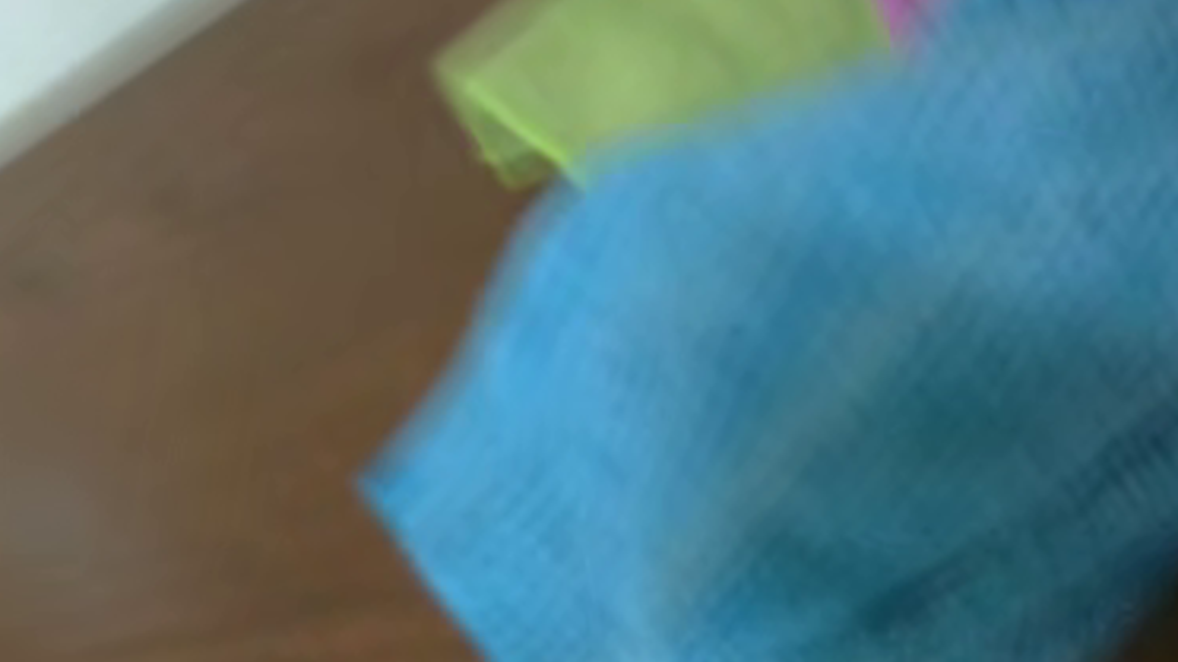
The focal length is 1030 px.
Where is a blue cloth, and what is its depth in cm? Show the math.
Pixel: (853, 422)
Endpoints: (843, 79), (1176, 569)
Size in the image = sqrt((1176 - 843)**2 + (569 - 79)**2) = 592 px
Real size ~ 11.0 cm
Distance from the camera = focal length * real size / size in the image = 1030 * 11.0 / 592 = 19.1 cm
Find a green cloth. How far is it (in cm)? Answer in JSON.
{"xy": [685, 14], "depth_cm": 28.5}
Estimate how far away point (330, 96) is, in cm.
37.9
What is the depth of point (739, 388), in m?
0.214
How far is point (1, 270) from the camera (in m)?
0.463
